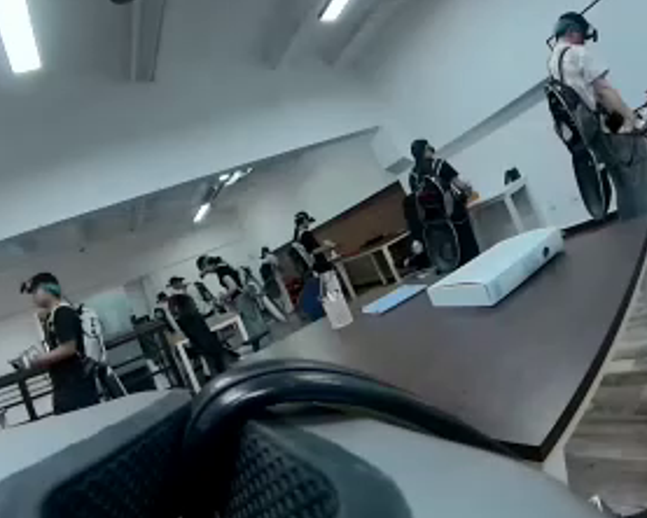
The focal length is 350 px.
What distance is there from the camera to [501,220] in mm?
4361

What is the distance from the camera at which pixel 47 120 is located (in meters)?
2.565

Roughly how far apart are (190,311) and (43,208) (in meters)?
1.734

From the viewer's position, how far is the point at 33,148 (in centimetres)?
247.0

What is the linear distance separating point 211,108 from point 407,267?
3263mm

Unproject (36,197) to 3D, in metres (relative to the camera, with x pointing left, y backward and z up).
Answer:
(2.568, -2.450, 0.519)

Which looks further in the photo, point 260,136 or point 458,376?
point 260,136

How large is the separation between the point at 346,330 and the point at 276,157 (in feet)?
10.299

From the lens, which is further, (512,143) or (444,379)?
(512,143)

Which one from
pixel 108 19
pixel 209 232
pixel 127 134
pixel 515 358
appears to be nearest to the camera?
pixel 515 358

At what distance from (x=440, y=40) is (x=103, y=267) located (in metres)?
6.325

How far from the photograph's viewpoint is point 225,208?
6.958 m

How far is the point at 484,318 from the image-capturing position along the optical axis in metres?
0.835

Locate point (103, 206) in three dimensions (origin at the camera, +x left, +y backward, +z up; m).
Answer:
(2.003, -2.795, 0.461)

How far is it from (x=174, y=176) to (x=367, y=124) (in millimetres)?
2754

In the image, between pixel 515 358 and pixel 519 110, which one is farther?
pixel 519 110

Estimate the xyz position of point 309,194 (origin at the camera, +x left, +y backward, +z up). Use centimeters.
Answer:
(24.6, -691.5, 124.6)

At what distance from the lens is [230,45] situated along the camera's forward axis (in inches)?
140.14

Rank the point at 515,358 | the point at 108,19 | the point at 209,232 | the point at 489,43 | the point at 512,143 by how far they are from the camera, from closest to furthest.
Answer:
the point at 515,358
the point at 108,19
the point at 489,43
the point at 512,143
the point at 209,232

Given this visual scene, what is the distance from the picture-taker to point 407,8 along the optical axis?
3.790 m

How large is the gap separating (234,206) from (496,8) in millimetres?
5586

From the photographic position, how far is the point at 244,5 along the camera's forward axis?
9.987ft

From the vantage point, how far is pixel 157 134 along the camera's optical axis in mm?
3185
